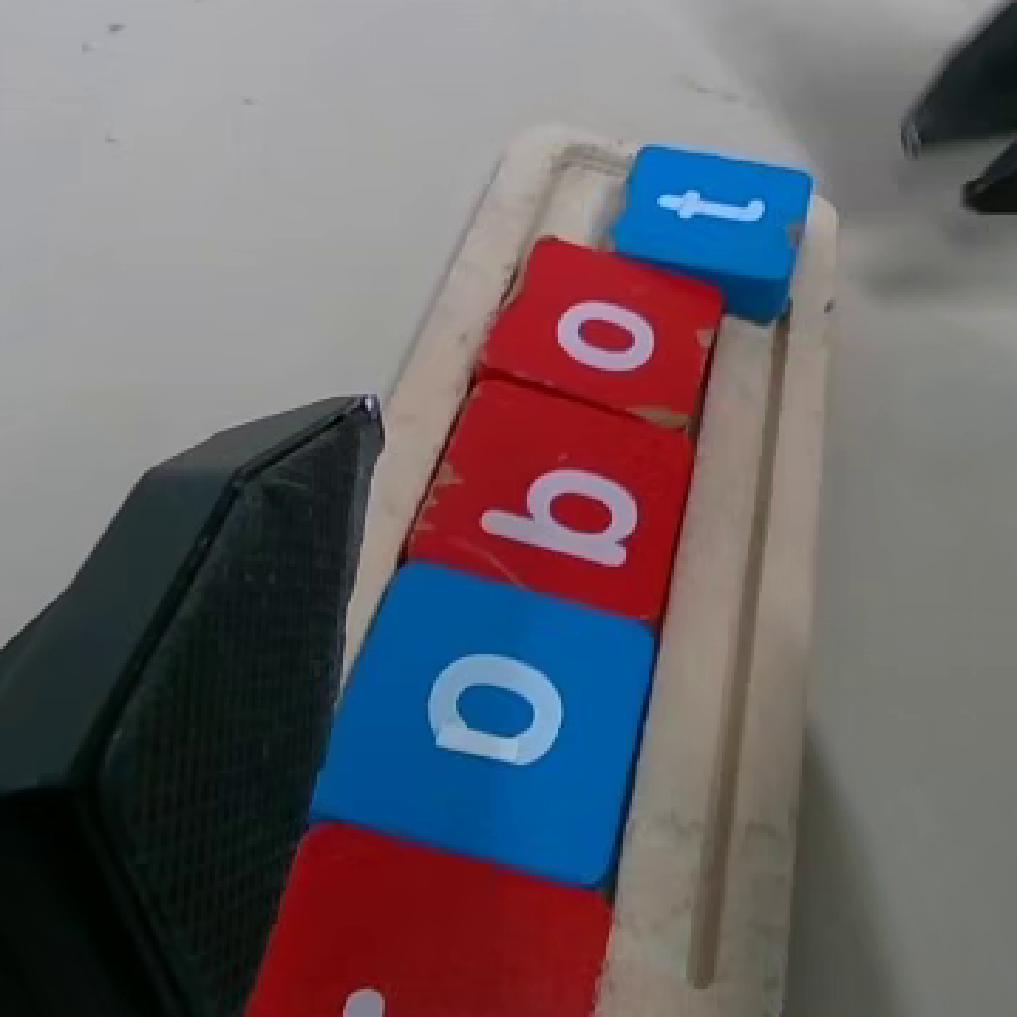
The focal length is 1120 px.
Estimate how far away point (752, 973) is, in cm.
11.5
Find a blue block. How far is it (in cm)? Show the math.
Pixel: (485, 735)
Edge pixels: (458, 851), (525, 593)
Span in pixels = sqrt((525 - 458)**2 + (851 - 593)**2) = 267 px
Physical span ~ 3.0 cm
Depth = focal length * physical span / span in pixels = 1120 * 3.0 / 267 = 12.6 cm
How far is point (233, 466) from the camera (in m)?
0.08
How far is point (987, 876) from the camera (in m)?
0.13
